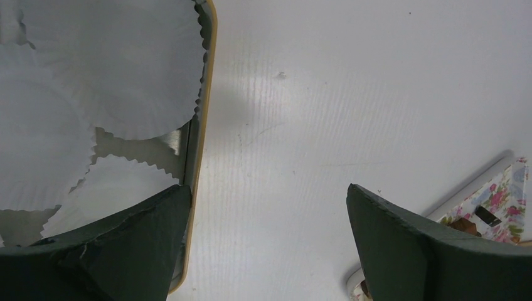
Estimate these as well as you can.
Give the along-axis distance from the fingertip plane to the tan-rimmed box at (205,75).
0.075 metres in the pointing direction.
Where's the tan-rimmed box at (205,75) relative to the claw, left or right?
Left, that's it.
